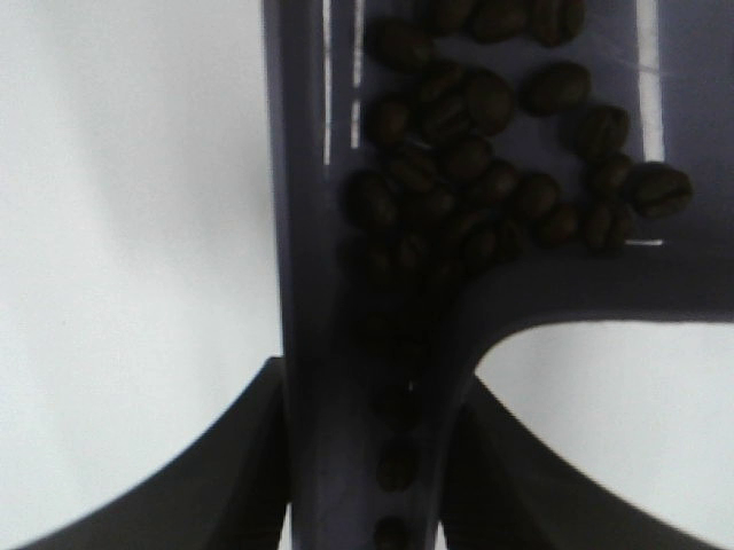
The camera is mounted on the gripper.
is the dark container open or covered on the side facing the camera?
It's open on the side facing the camera, with its contents visible.
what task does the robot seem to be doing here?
It looks like it's pouring coffee beans out of a dark container through a narrow spout.
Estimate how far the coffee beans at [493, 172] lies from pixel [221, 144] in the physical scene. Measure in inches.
3.0 inches.
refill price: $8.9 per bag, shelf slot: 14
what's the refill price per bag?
The refill price is $8.9 per bag.
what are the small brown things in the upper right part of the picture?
They're roasted coffee beans.
